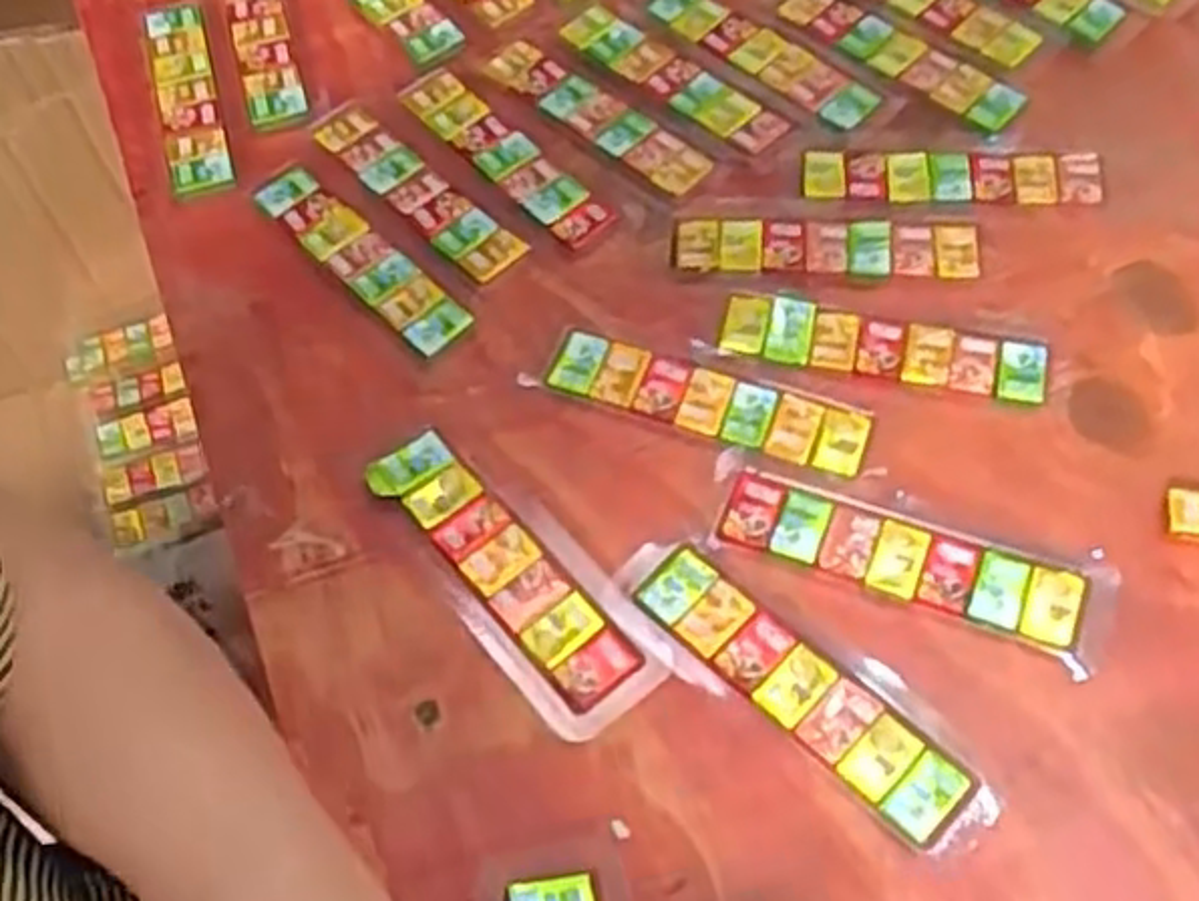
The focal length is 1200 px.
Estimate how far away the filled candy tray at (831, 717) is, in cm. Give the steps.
Endpoints: (629, 558), (991, 825)
True size ≈ 14.5 cm
Size in the image = sqrt((991 - 629)^2 + (825 - 558)^2) = 450 px
Distance = focal length * true size / size in the image = 1200 * 14.5 / 450 = 38.7 cm
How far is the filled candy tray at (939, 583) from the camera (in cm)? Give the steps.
Endpoints: (718, 516), (1099, 628)
True size ≈ 13.5 cm
Size in the image = sqrt((1099 - 718)^2 + (628 - 516)^2) = 397 px
Distance = focal length * true size / size in the image = 1200 * 13.5 / 397 = 40.8 cm
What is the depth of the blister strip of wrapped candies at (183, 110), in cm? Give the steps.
Endpoints: (168, 6), (204, 191)
True size ≈ 8.4 cm
Size in the image = sqrt((204 - 168)^2 + (191 - 6)^2) = 188 px
Distance = focal length * true size / size in the image = 1200 * 8.4 / 188 = 53.6 cm
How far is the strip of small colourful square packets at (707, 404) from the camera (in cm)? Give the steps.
Endpoints: (555, 358), (866, 447)
True size ≈ 11.9 cm
Size in the image = sqrt((866 - 555)^2 + (447 - 358)^2) = 323 px
Distance = focal length * true size / size in the image = 1200 * 11.9 / 323 = 44.2 cm
